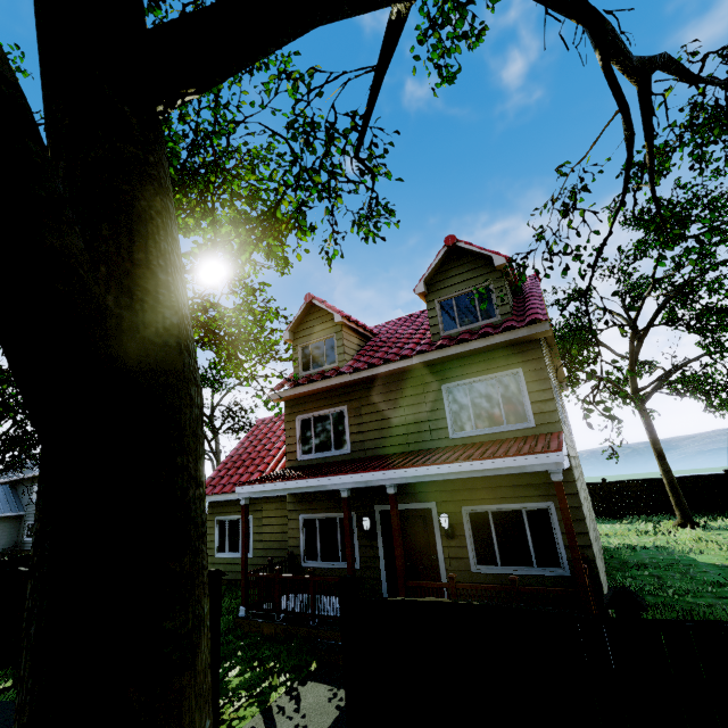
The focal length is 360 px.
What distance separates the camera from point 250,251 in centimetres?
621

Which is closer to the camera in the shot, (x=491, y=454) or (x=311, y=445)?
(x=491, y=454)

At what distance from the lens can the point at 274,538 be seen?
489 inches

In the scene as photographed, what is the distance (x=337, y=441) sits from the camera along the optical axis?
11.0m

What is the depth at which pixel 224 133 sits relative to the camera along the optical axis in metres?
8.23

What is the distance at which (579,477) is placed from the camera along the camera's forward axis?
10070 mm

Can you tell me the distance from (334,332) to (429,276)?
3.50 meters

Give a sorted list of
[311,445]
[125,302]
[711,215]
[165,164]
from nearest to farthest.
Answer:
[125,302]
[165,164]
[711,215]
[311,445]

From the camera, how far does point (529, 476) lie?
8086 mm

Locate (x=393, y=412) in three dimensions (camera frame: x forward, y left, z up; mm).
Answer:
(10148, -809, -1348)

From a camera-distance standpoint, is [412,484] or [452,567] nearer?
[452,567]

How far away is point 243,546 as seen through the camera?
9500 millimetres

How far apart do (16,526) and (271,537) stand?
1294 inches

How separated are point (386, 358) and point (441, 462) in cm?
365

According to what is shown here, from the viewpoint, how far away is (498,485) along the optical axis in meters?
8.36

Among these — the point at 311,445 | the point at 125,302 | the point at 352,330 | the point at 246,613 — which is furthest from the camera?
the point at 352,330

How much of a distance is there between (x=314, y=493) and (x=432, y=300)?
6.64m

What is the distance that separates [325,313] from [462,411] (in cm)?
561

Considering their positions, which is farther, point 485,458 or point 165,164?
point 485,458

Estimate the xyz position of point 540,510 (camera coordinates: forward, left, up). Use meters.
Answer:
(7.88, -3.83, -3.17)

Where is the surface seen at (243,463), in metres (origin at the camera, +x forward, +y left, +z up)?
(14.83, 4.89, -4.05)

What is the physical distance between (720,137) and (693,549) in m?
12.3

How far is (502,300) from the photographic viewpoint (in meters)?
6.82
